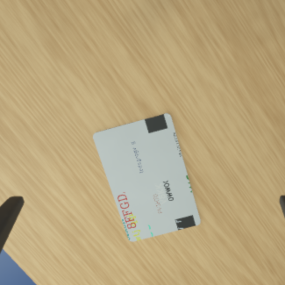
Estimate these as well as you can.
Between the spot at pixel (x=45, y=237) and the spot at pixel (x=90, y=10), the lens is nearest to the spot at pixel (x=90, y=10).
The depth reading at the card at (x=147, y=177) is 0.240 meters.
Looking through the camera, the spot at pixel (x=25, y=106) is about 0.229 meters away.
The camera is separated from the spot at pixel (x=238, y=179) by 0.238 meters.
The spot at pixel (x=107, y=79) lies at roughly 0.220 meters from the camera.
